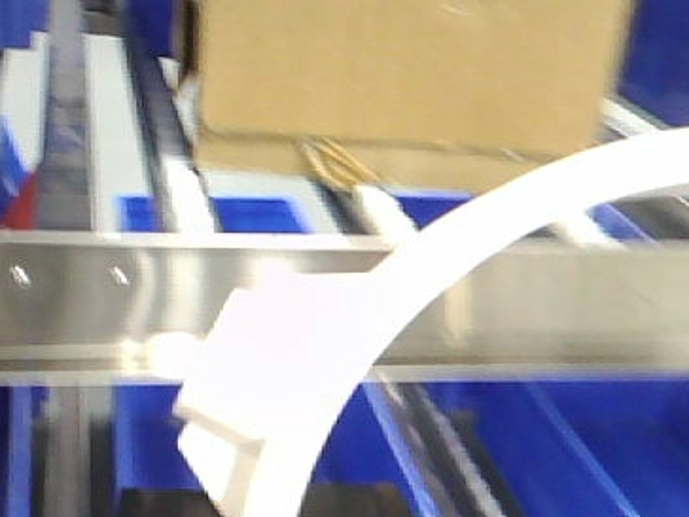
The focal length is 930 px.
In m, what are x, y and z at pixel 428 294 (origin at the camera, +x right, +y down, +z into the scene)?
(0.009, 0.004, 0.104)

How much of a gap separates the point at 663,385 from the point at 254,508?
53.62 inches

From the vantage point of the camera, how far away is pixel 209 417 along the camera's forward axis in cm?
10.4

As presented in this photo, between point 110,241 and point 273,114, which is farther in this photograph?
point 273,114

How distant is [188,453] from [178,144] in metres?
0.649

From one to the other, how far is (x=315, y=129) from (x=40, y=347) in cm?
27.0

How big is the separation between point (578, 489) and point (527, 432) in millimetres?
91

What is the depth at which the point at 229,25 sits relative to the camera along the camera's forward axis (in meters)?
0.655

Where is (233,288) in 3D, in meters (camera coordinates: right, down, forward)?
(-0.068, 0.019, 0.571)

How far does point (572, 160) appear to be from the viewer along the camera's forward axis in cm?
11.0

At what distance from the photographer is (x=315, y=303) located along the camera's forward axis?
0.113 m

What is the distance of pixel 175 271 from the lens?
21.88 inches

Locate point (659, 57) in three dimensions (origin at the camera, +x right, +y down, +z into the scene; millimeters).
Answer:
(320, -204, 1014)

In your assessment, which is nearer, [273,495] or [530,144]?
[273,495]

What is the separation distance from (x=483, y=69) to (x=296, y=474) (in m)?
0.638

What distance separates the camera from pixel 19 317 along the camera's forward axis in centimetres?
53.4

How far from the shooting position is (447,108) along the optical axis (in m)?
0.713

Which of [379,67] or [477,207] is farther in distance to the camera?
[379,67]

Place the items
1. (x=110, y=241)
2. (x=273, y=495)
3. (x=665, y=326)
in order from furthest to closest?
(x=665, y=326)
(x=110, y=241)
(x=273, y=495)

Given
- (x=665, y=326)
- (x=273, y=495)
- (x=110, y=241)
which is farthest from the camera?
(x=665, y=326)

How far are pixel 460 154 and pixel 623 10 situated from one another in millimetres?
154

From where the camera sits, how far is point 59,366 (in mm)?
553

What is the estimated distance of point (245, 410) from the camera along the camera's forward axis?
0.334ft
